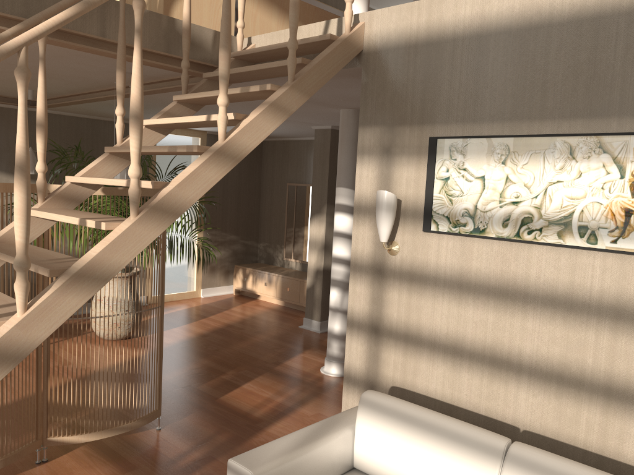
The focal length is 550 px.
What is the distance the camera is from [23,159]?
1.86 metres

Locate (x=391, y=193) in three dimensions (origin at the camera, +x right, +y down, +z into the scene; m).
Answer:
(0.39, -0.23, 2.86)

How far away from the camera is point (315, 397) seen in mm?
4454

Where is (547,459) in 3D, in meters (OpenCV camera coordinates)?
(0.87, 0.84, 2.08)

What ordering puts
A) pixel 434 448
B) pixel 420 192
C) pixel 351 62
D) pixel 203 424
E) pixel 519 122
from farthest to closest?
pixel 203 424 → pixel 351 62 → pixel 420 192 → pixel 519 122 → pixel 434 448

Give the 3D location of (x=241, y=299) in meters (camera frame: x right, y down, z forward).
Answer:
(-1.11, 0.90, 8.06)

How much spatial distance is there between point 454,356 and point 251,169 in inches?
244

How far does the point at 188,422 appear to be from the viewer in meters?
3.88

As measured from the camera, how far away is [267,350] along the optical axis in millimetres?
5635

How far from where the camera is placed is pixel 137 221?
218cm

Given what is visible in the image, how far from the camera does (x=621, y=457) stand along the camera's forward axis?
2278 mm

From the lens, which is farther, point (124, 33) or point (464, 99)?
point (124, 33)

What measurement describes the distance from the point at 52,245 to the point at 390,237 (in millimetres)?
4494

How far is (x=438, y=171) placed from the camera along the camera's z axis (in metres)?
2.79

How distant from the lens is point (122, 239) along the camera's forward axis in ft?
7.02

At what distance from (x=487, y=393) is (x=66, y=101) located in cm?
480

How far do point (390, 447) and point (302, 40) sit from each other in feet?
7.25

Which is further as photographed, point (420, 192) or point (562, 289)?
point (420, 192)

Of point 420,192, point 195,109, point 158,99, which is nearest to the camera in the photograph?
point 420,192

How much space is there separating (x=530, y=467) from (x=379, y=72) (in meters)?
2.08

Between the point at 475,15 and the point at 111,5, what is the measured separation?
199 cm

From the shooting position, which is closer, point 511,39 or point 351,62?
point 511,39

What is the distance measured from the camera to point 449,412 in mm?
2811
